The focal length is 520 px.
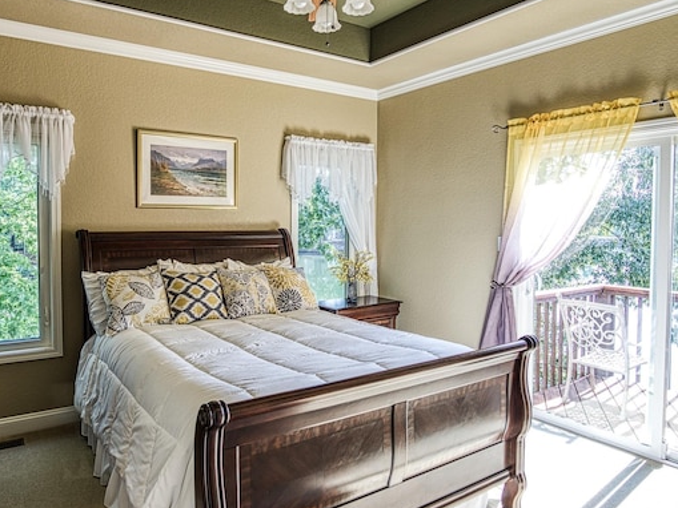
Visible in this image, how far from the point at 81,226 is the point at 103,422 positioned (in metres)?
1.50

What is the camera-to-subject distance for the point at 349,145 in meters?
4.77

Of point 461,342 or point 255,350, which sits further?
point 461,342

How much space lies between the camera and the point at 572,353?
3.69m

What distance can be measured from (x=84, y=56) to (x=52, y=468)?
8.76 ft

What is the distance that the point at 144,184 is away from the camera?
3.77 metres

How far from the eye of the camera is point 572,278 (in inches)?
145

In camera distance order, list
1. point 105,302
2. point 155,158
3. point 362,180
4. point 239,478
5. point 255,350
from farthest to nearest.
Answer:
point 362,180
point 155,158
point 105,302
point 255,350
point 239,478

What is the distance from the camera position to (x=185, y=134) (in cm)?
391

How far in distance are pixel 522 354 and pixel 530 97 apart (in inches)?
80.1

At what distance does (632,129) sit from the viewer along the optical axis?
318 cm

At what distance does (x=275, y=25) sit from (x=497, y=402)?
2.92 metres

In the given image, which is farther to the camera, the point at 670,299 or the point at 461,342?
the point at 461,342

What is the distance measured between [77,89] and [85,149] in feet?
1.35

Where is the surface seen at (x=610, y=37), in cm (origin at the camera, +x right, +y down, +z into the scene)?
(171, -136, 329)

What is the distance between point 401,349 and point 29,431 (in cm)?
259

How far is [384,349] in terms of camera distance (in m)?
2.69

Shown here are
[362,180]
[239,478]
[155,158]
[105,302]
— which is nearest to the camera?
[239,478]

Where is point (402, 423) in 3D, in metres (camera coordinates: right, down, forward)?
(0.26, 0.70, 2.16)

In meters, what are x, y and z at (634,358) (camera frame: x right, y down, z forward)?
(1.88, 0.66, 3.39)

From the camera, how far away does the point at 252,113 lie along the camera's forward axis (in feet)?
14.0

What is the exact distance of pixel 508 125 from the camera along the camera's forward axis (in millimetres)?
3826

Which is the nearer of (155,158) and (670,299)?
(670,299)
